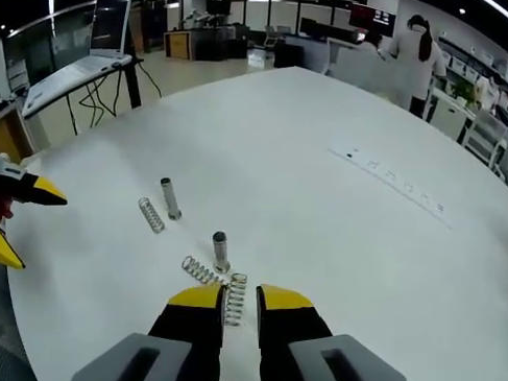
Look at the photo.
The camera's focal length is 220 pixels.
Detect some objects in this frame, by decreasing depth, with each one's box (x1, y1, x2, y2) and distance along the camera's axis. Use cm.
1. white chair: [263, 26, 280, 49], 453.6 cm
2. black monitor: [207, 0, 231, 16], 357.2 cm
3. white chair: [323, 39, 412, 110], 85.8 cm
4. metal bolt: [161, 177, 182, 220], 25.5 cm
5. metal spring: [139, 197, 165, 234], 25.5 cm
6. metal spring: [182, 256, 224, 285], 21.0 cm
7. metal bolt: [212, 232, 231, 273], 20.4 cm
8. metal spring: [223, 273, 247, 327], 19.1 cm

